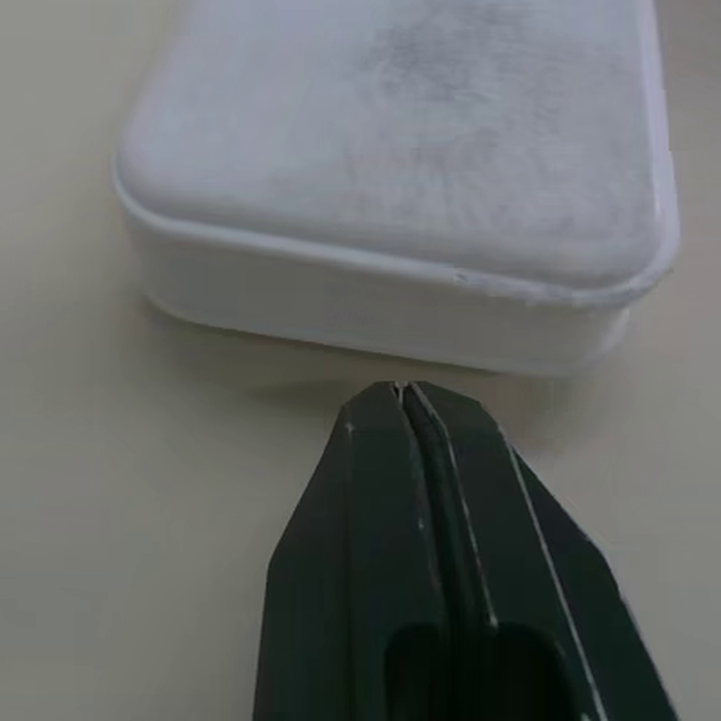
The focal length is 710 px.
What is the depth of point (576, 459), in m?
0.103
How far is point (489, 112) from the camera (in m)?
0.094
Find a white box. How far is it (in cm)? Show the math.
Pixel: (416, 137)
Opposite edges: (119, 148), (667, 148)
Apparent size = 667 − 119 = 548 px
Actual size ≈ 7.2 cm
Depth = focal length × actual size ÷ apparent size = 710 × 7.2 ÷ 548 = 9.3 cm
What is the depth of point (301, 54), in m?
0.099
